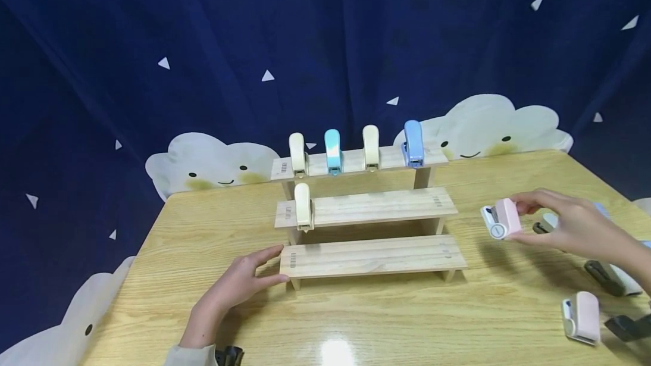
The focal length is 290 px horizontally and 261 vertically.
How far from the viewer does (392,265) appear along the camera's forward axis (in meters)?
0.461

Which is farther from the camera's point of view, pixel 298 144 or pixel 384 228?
pixel 384 228

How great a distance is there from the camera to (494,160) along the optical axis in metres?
0.723

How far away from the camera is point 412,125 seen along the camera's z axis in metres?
0.463

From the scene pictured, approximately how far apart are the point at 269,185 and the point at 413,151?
40.5 cm

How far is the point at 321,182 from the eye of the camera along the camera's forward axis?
73.6cm

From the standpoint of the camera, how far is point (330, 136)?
47.5cm

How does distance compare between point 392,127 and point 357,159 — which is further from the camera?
point 392,127

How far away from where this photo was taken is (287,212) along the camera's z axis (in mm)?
500

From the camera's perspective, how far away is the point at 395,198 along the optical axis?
495 mm

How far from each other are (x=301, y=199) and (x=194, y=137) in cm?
31.7

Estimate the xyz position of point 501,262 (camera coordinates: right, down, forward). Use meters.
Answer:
(0.293, 0.147, 0.508)

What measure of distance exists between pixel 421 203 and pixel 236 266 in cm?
31.6

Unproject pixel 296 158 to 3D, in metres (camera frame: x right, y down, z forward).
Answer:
(-0.048, -0.045, 0.465)

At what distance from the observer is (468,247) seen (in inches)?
21.01

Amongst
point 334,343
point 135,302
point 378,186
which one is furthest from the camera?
point 378,186

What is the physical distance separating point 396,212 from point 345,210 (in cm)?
8.2

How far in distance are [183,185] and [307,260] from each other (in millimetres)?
438

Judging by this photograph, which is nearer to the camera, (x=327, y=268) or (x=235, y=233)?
(x=327, y=268)

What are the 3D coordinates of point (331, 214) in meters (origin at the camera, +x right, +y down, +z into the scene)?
(0.010, 0.059, 0.484)

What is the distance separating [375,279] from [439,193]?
0.195 m

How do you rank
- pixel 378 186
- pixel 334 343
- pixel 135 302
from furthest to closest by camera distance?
pixel 378 186, pixel 135 302, pixel 334 343

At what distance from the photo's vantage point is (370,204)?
0.489 metres
